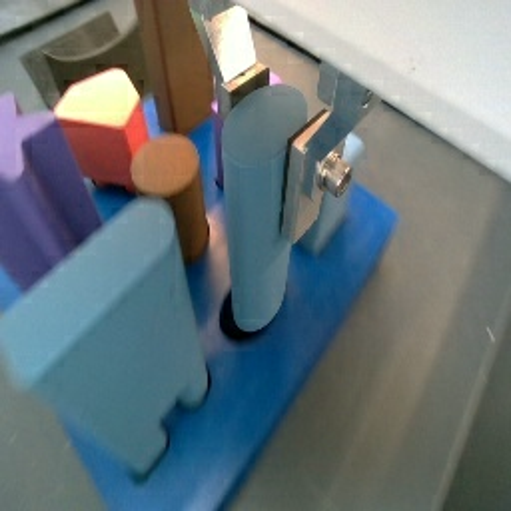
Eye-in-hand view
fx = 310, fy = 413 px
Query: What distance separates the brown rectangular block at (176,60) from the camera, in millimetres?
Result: Approx. 236 mm.
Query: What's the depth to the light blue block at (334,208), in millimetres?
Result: Approx. 204 mm.
